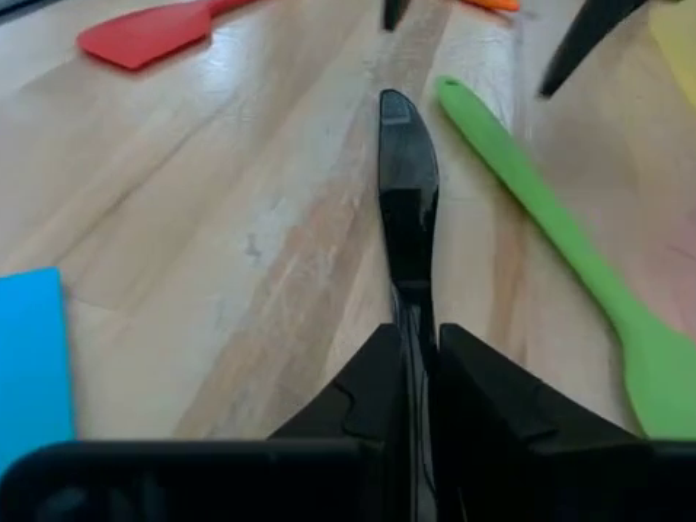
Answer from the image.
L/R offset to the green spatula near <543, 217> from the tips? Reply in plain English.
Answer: For the green spatula near <543, 217>: 41 millimetres to the right.
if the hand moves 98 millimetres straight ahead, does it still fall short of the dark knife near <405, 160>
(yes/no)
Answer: No
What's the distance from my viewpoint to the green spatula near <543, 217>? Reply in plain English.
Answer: The green spatula near <543, 217> sits about 140 millimetres away.
